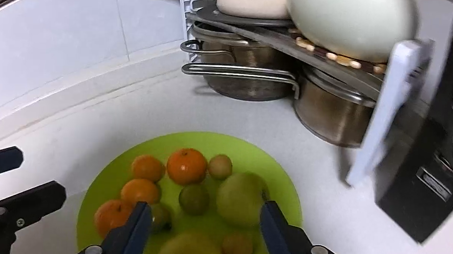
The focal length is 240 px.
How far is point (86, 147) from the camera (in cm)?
32.3
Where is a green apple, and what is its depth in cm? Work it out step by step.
Location: (241, 195)
Edges: (231, 224), (251, 173)
Span in pixels = √((251 - 231)² + (224 - 173)²) = 55 px
Physical span ≈ 4.7 cm
Depth = focal length · physical span / span in pixels = 240 · 4.7 / 55 = 20.5 cm
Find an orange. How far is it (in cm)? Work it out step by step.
Location: (186, 164)
Edges: (166, 166), (206, 166)
Span in pixels = 206 - 166 = 40 px
Physical span ≈ 4.1 cm
Depth = focal length · physical span / span in pixels = 240 · 4.1 / 40 = 24.6 cm
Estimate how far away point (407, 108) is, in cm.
24.4
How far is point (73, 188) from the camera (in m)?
0.263
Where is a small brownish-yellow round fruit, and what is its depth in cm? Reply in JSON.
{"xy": [237, 245], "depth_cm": 17.3}
